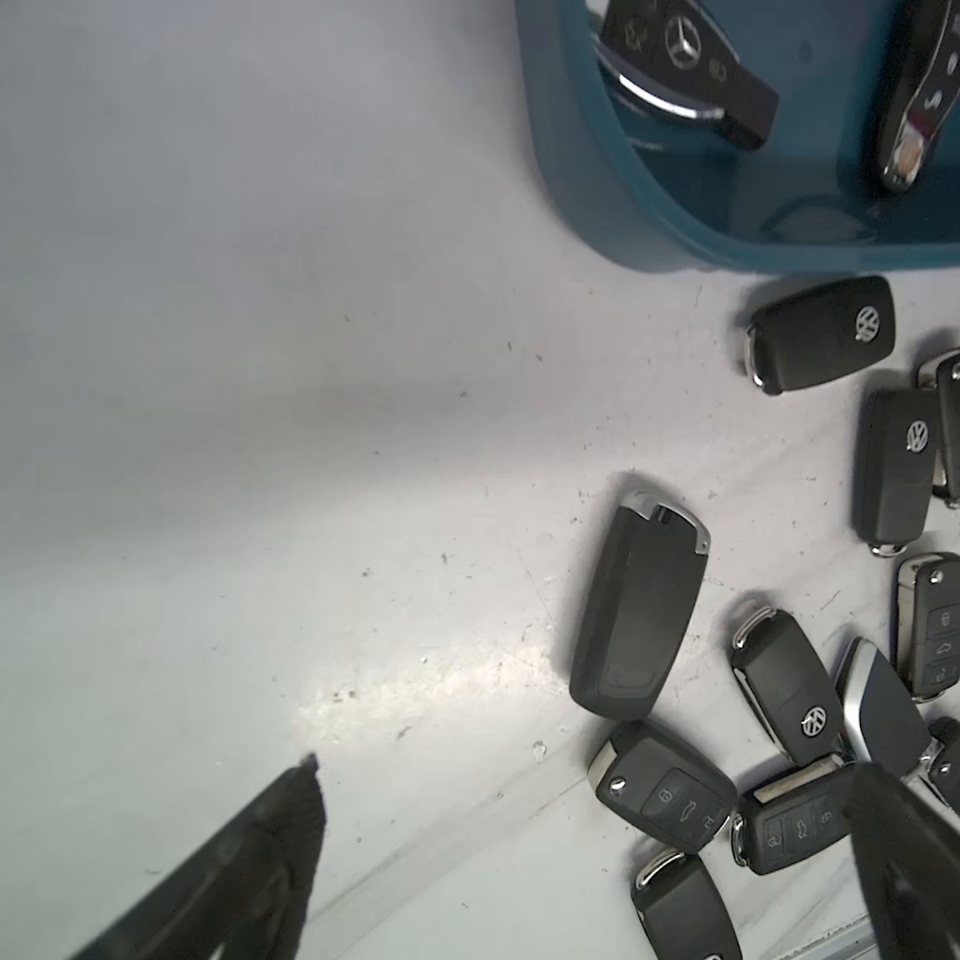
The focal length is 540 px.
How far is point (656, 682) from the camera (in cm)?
19.6
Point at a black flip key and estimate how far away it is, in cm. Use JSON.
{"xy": [956, 374], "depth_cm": 23.7}
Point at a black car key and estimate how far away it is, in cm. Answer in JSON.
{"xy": [652, 565], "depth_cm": 18.9}
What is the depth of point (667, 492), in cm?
20.7
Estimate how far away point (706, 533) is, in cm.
20.1
